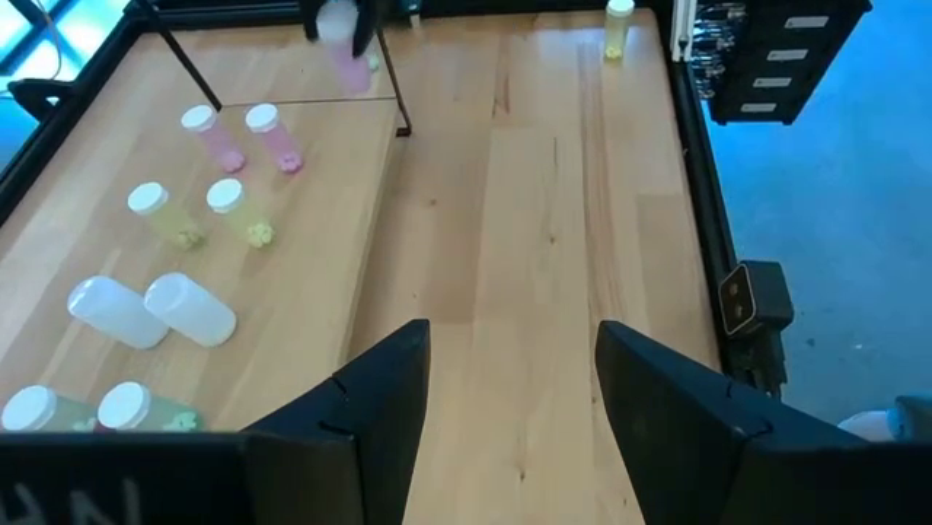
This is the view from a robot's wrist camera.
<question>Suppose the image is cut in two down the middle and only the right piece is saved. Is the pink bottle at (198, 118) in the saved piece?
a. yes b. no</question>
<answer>b. no</answer>
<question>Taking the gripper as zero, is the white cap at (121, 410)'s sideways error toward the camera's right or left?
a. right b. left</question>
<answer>b. left</answer>
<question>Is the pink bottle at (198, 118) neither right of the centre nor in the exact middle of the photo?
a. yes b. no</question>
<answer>a. yes</answer>
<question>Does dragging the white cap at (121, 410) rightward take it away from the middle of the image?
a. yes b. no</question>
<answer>b. no</answer>
